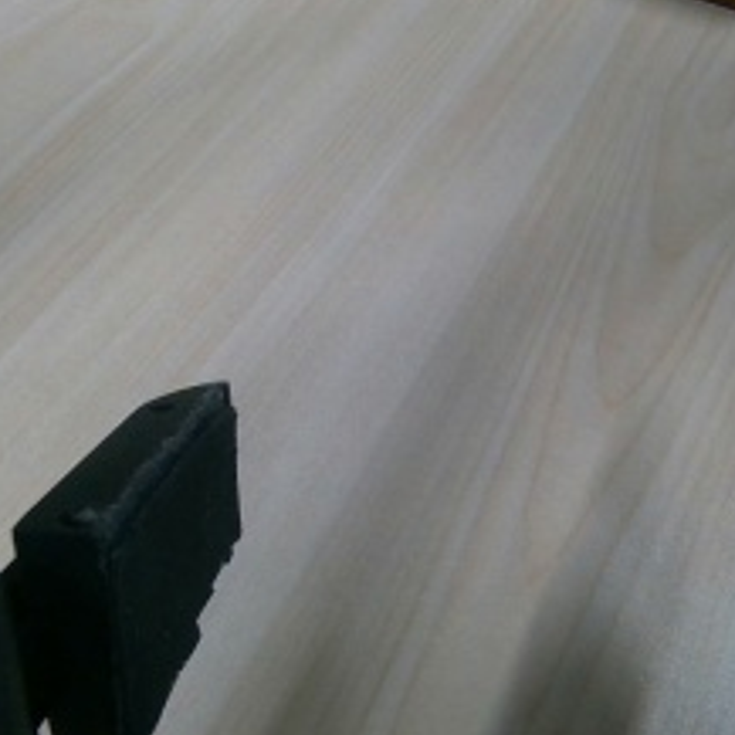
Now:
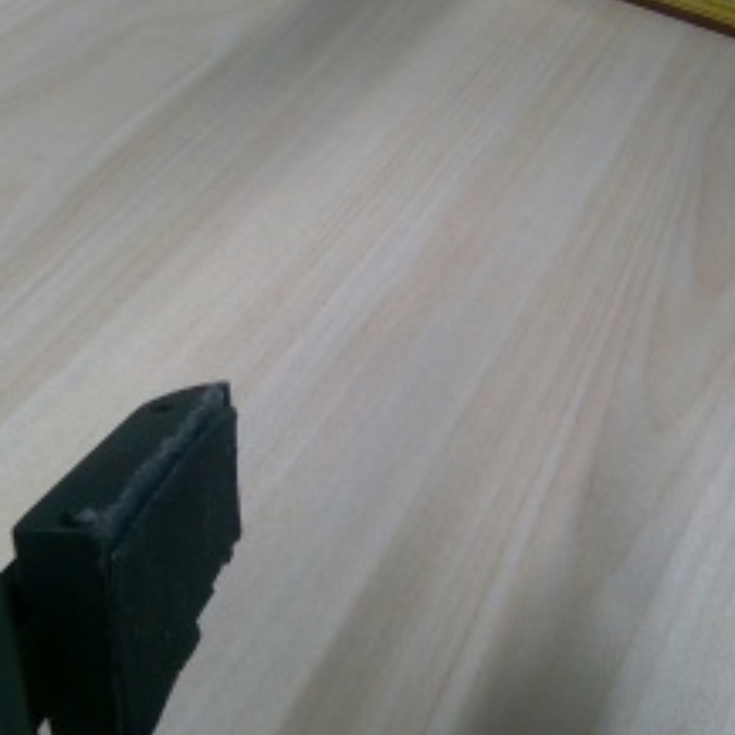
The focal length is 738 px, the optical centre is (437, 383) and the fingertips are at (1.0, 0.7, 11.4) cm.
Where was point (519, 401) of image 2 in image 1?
[466, 381]
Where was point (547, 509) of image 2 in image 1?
[492, 493]
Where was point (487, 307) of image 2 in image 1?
[434, 285]
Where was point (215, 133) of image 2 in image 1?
[155, 116]
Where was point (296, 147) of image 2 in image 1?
[239, 127]
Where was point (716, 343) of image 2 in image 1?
[671, 316]
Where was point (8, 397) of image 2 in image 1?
out of view
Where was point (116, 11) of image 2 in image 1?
out of view
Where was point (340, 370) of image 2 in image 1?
[281, 356]
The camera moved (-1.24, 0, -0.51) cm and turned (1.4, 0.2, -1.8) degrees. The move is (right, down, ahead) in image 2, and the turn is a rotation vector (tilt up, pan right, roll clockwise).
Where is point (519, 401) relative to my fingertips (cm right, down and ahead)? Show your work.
Match in image 1: (466, 381)
Lens distortion: small
With the camera's turn undone = (466, 381) rotated by (-1.4, -0.2, 1.8) degrees = (463, 400)
Disparity in x = 463 - 519 = -56 px
Pixels from centre = 463 - 437 = 26 px
Depth = (focal length · move right - pixels from centre · move ahead) / disparity = (738 · (-1.24) - 26 · (-0.51)) / (-56) = (-915.12 - (-13.26)) / (-56) = -901.86 / (-56) = 16.1 cm
Right of the camera = (x - centre x) · depth / focal length = (519 - 437) · 16.1 / 738 = 1.8 cm
Down from the camera = (y - centre y) · depth / focal length = (401 - 383) · 16.1 / 738 = 0.4 cm
Offset = (right, down, depth) - fingertips = (1.8, 0.4, 16.1) - (1.0, 0.7, 11.4) = (0.8, -0.3, 4.7) cm
Between the fingers? no
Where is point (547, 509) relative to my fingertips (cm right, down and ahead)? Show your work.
Match in image 1: (492, 493)
Lens distortion: small
With the camera's turn undone = (492, 493) rotated by (-1.4, -0.2, 1.8) degrees = (486, 513)
Disparity in x = 486 - 547 = -61 px
Pixels from centre = 486 - 437 = 49 px
Depth = (focal length · move right - pixels from centre · move ahead) / disparity = (738 · (-1.24) - 49 · (-0.51)) / (-61) = (-915.12 - (-24.99)) / (-61) = -890.13 / (-61) = 14.6 cm
Right of the camera = (x - centre x) · depth / focal length = (547 - 437) · 14.6 / 738 = 2.2 cm
Down from the camera = (y - centre y) · depth / focal length = (509 - 383) · 14.6 / 738 = 2.5 cm
Offset = (right, down, depth) - fingertips = (2.2, 2.5, 14.6) - (1.0, 0.7, 11.4) = (1.2, 1.8, 3.2) cm
Between the fingers? no
